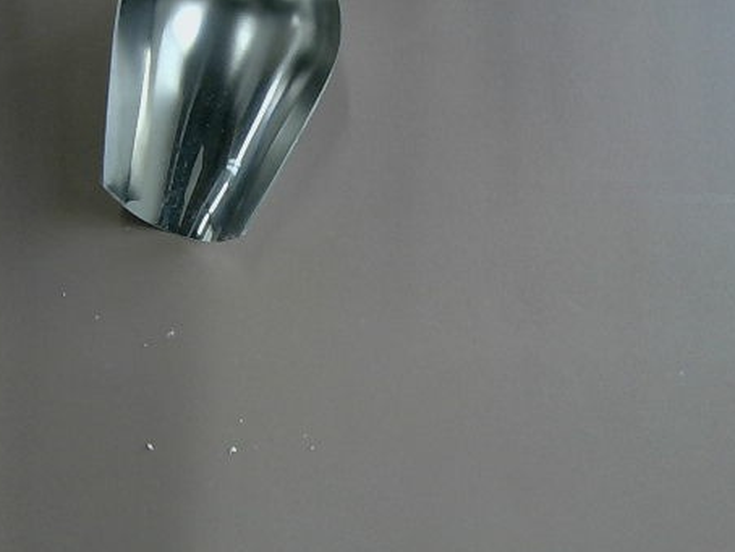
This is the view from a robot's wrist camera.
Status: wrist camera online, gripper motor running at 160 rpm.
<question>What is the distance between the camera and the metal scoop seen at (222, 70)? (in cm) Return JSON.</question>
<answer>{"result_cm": 32.5}</answer>
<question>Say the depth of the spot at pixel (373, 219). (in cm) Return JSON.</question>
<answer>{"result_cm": 36.0}</answer>
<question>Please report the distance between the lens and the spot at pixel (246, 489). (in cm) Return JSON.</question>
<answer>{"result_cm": 36.7}</answer>
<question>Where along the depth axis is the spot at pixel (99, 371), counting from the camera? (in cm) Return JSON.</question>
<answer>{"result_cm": 36.1}</answer>
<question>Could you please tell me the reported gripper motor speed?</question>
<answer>160 rpm.</answer>
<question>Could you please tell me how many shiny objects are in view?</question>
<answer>Just one.</answer>
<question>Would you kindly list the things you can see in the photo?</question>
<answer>There is a shiny metal scoop and a few small white specks on a plain grey surface.</answer>
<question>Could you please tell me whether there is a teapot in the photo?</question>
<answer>No, there is no teapot in view.</answer>
